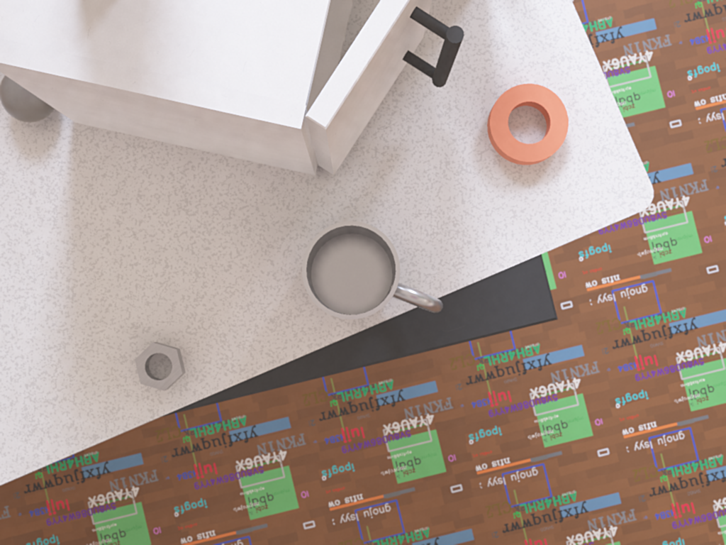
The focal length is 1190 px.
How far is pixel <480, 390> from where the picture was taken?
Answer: Somewhere near 62.9 inches.
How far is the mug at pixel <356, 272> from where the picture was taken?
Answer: Somewhere near 35.6 inches.
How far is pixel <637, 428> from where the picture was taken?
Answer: Somewhere near 62.9 inches.
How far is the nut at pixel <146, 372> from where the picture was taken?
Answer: Somewhere near 35.0 inches.
